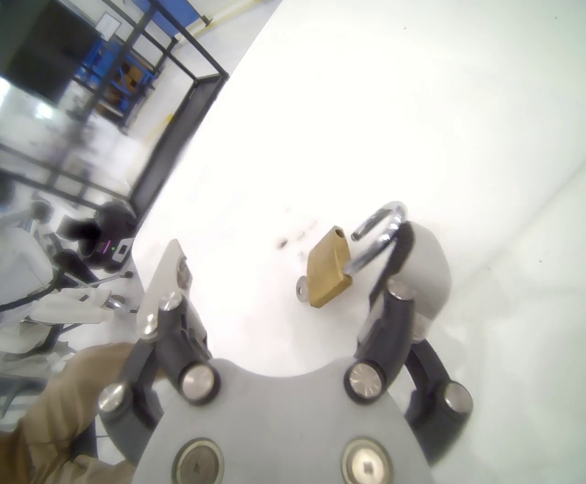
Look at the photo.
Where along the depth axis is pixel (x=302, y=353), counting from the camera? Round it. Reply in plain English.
Roughly 15 cm from the viewpoint.
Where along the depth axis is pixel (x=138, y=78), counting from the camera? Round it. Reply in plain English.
Roughly 326 cm from the viewpoint.
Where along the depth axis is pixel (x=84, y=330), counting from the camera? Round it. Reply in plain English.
Roughly 160 cm from the viewpoint.
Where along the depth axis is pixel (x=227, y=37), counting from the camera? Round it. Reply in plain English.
Roughly 236 cm from the viewpoint.
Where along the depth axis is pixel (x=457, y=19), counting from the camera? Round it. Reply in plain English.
Roughly 16 cm from the viewpoint.
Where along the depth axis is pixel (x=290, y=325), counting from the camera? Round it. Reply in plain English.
Roughly 16 cm from the viewpoint.
